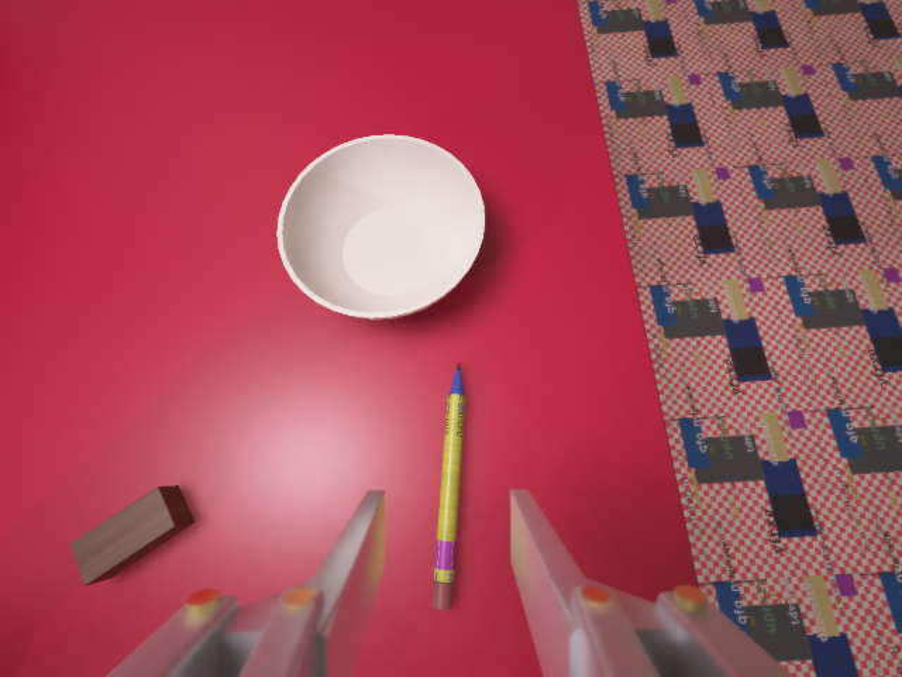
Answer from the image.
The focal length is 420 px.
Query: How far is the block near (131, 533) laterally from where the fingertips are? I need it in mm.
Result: Measured left/right from the fingertips, the block near (131, 533) sits 170 mm to the left.
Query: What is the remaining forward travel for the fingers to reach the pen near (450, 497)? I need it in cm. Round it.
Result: The forward distance from the fingertips along the tool axis to the pen near (450, 497) is 11 cm.
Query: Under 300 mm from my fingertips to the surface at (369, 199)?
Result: yep
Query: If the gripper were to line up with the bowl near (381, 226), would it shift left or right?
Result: With respect to the fingers, the bowl near (381, 226) is located on the left.
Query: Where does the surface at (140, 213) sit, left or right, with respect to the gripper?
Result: The lateral correction needed for the surface at (140, 213) is to the left.
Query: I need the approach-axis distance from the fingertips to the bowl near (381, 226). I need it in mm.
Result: Counting only the direction the gripper points, the bowl near (381, 226) is ahead of the jaw tips by 171 mm.
